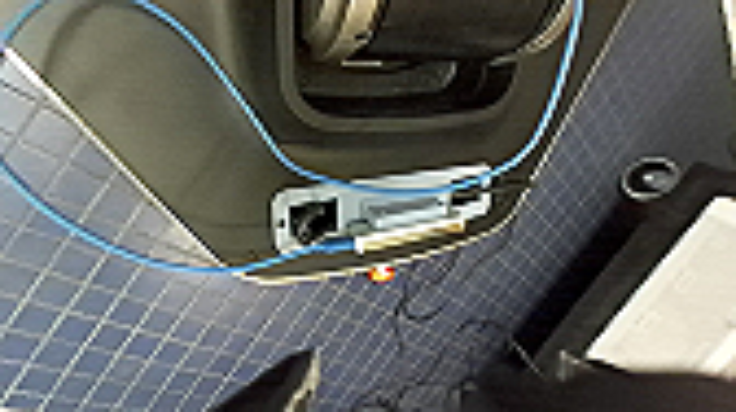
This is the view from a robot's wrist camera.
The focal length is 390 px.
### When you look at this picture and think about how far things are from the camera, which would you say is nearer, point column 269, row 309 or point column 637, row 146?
point column 269, row 309

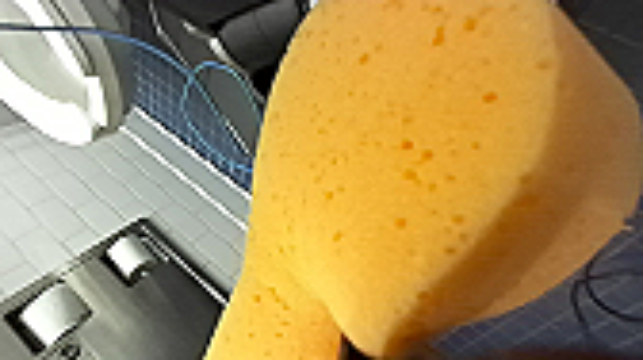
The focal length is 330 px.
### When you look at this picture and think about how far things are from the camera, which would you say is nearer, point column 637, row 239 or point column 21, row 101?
point column 637, row 239

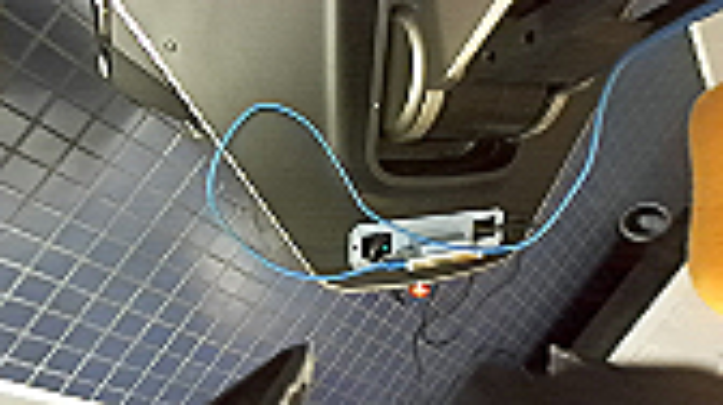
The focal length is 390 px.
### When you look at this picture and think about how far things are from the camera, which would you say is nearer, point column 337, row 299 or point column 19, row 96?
point column 19, row 96

